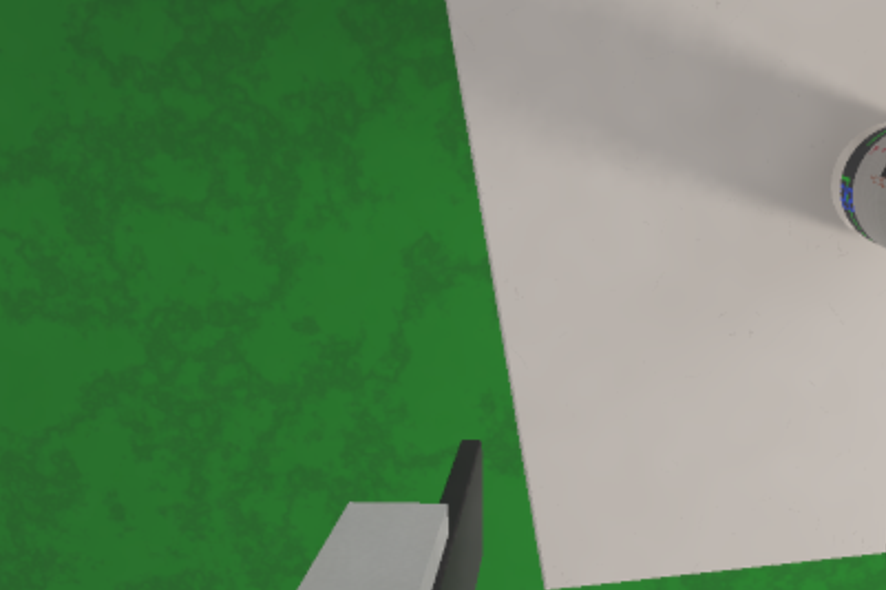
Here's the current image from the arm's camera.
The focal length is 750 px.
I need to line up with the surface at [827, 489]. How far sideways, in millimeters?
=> 132 right
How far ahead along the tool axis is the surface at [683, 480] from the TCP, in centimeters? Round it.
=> 29
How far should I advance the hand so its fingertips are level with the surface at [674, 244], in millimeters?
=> 287
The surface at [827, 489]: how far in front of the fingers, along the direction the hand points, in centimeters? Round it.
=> 29
